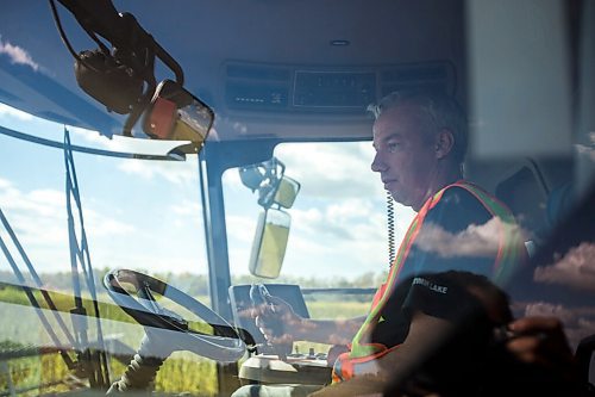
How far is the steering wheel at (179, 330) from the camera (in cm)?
183.5
